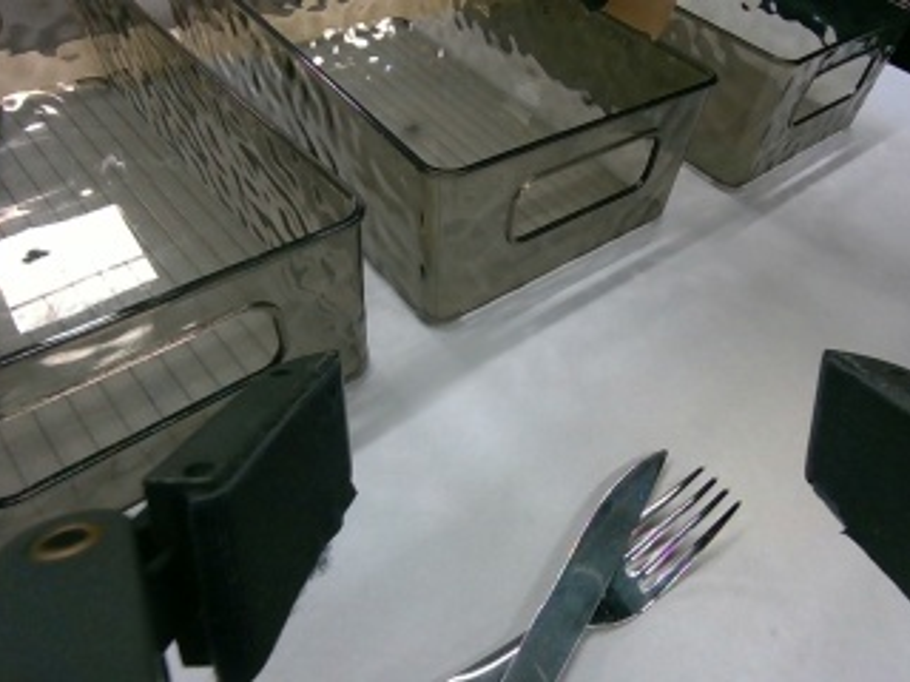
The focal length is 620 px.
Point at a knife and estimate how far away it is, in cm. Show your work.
Location: (595, 558)
Opposite edges: (570, 559), (610, 581)
Size in pixels = √((610 - 570)² + (581 - 559)²) = 46 px
Physical size ≈ 1.4 cm
Distance = focal length × physical size / size in pixels = 620 × 1.4 / 46 = 18.9 cm
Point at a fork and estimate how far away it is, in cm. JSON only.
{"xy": [658, 558], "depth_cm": 20.4}
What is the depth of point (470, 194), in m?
0.211
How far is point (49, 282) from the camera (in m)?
0.241
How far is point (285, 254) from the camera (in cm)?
16.8
